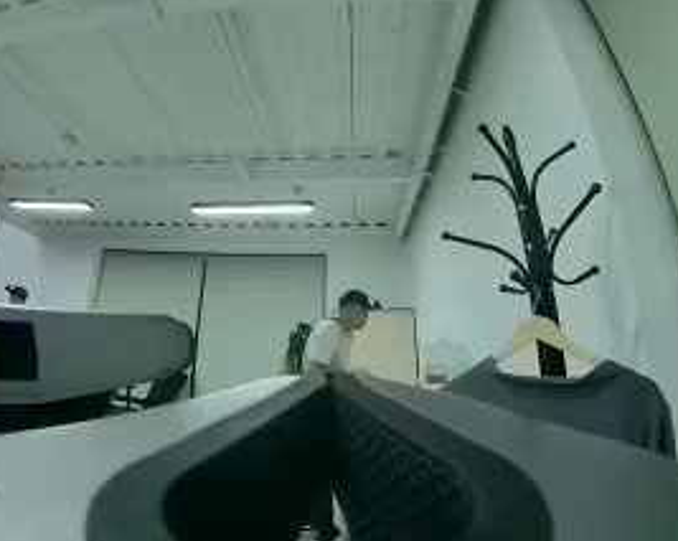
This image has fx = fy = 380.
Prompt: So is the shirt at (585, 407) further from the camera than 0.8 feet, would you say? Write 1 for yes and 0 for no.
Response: 1

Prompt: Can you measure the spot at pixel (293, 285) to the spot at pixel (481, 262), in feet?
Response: It's about 10.7 feet.

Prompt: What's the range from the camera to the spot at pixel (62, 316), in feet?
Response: Close to 0.4 feet.

